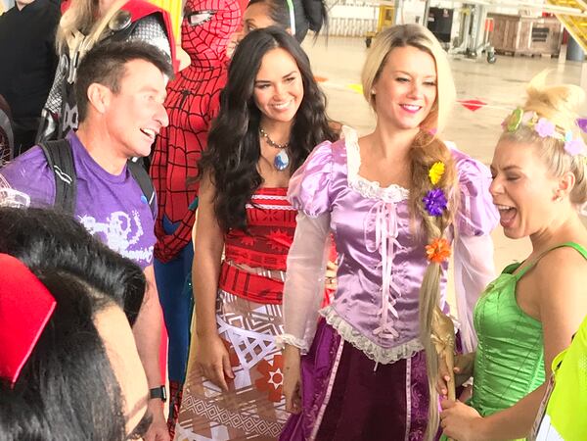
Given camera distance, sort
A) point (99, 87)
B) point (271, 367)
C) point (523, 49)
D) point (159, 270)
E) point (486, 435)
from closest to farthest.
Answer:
point (486, 435), point (99, 87), point (271, 367), point (159, 270), point (523, 49)

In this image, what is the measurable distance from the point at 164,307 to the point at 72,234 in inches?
93.5

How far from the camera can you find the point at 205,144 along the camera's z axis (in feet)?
10.3

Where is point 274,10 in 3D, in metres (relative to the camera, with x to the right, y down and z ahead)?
(-0.08, -0.84, 3.42)

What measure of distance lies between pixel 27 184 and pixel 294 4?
6.03 feet

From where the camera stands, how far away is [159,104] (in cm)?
238

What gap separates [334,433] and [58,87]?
1569mm

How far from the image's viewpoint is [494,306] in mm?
1988

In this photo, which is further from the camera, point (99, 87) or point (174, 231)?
point (174, 231)

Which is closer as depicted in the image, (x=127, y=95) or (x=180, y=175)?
(x=127, y=95)

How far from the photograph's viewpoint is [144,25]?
9.79 ft

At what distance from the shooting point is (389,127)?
2.41 meters

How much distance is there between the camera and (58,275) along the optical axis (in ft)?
3.05

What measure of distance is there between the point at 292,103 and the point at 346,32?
21.1 metres

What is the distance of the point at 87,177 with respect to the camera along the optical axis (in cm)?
219

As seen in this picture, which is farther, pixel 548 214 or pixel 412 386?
pixel 412 386

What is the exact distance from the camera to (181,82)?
3.28 m

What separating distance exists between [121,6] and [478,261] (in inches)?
61.5

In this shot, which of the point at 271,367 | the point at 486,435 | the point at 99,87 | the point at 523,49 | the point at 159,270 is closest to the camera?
the point at 486,435

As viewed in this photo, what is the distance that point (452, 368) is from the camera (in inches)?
84.8

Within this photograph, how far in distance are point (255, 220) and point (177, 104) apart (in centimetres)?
68

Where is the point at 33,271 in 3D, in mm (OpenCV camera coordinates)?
(-287, 57, 941)

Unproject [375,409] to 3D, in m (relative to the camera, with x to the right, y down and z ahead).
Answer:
(0.23, 0.52, 2.37)
